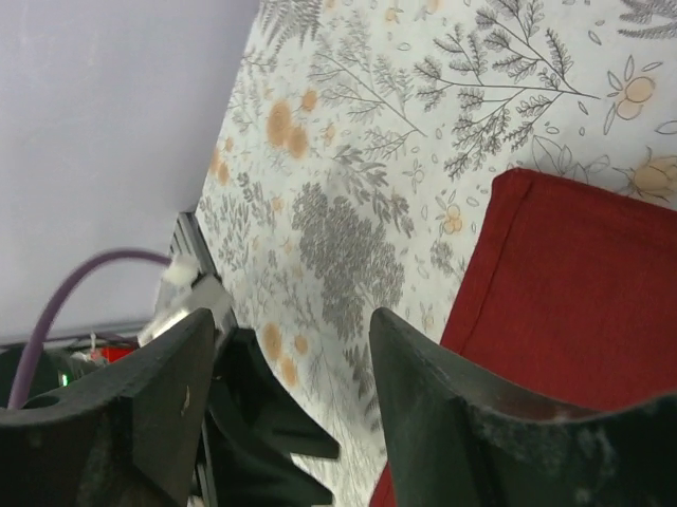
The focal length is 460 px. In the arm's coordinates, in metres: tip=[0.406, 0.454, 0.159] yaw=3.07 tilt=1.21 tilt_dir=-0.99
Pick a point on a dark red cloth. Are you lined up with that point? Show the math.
Dark red cloth: at (597, 306)
Spot straight below the gripper: (537, 288)
Offset right in the picture: about 0.028 m
Offset up in the picture: about -0.006 m
Picture right, in the arm's axes = (cos(yaw), sin(yaw)) = (cos(3.07), sin(3.07)) = (-0.997, 0.072)
Picture up, in the arm's axes = (-sin(yaw), cos(yaw)) = (-0.072, -0.997)
Move = offset right * picture right + offset up * picture up = 0.028 * (-0.997, 0.072) + (-0.006) * (-0.072, -0.997) = (-0.027, 0.008) m
Goal = tip + move = (0.406, 0.454) + (-0.027, 0.008) = (0.379, 0.462) m
Length of the move = sqrt((-0.027)^2 + 0.008^2) = 0.028 m
Lined up (within 0.02 m)? 0.028 >= 0.02, so no
